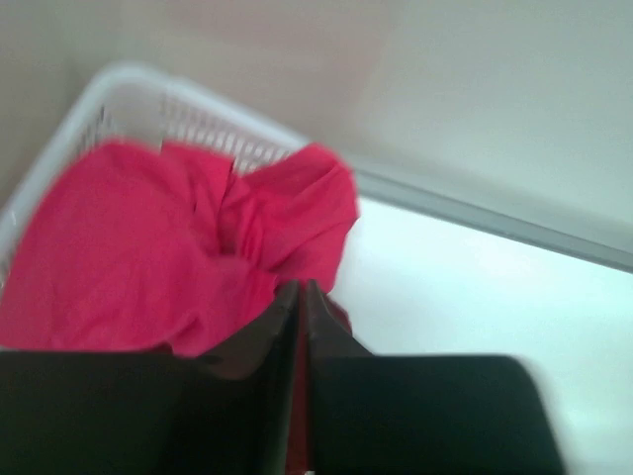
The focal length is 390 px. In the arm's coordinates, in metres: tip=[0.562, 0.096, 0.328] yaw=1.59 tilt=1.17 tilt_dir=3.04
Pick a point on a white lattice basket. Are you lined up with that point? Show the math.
White lattice basket: at (133, 101)
Spot straight below the gripper: (238, 327)
Gap right in the picture ≈ -0.118 m
Gap up in the picture ≈ 0.198 m
Picture right, in the arm's axes = (cos(yaw), sin(yaw)) = (cos(1.59), sin(1.59)) = (-0.019, 1.000)
Picture up, in the arm's axes = (-sin(yaw), cos(yaw)) = (-1.000, -0.019)
Move = gap right × picture right + gap up × picture up = -0.118 × (-0.019, 1.000) + 0.198 × (-1.000, -0.019) = (-0.196, -0.122) m
Goal = tip + move = (0.562, 0.096) + (-0.196, -0.122) = (0.366, -0.026) m
Distance to move = √((-0.196)² + (-0.122)²) = 0.231 m
Lined up (within 0.02 m)? 0.231 ≥ 0.02, so no
